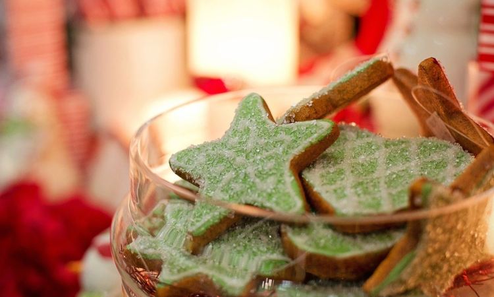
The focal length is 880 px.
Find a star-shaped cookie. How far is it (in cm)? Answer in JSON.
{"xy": [250, 167], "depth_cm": 32.6}
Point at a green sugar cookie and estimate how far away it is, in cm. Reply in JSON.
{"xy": [377, 171], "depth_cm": 32.7}
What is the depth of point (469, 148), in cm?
34.3
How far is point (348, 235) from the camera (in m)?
0.300
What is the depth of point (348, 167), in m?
0.331
